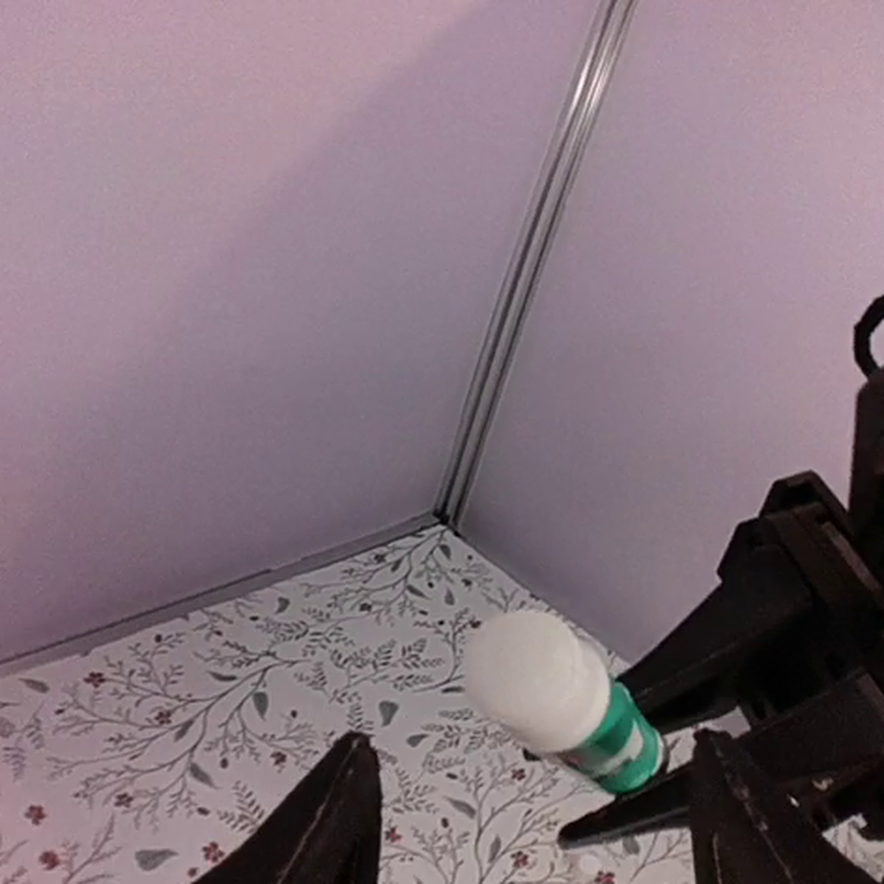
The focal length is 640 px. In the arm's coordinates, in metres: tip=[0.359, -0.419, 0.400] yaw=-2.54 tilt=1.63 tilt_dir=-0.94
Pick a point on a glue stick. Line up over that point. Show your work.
Glue stick: at (537, 681)
Spot straight below the gripper: (537, 762)
Offset right in the picture ≈ -0.008 m
Offset up in the picture ≈ -0.005 m (as if seen from straight overhead; perspective puts the point's pixel above the landing spot)
Picture right, in the arm's axes = (cos(yaw), sin(yaw)) = (cos(-2.54), sin(-2.54)) = (-0.824, -0.566)
Picture up, in the arm's axes = (-sin(yaw), cos(yaw)) = (0.566, -0.824)
Move = offset right × picture right + offset up × picture up = -0.008 × (-0.824, -0.566) + (-0.005) × (0.566, -0.824) = (0.004, 0.009) m
New position = tip + move = (0.359, -0.419) + (0.004, 0.009) = (0.363, -0.410) m
Distance to move = √(0.004² + 0.009²) = 0.010 m
Lined up before moving (within 0.02 m)? 0.010 < 0.02, so yes
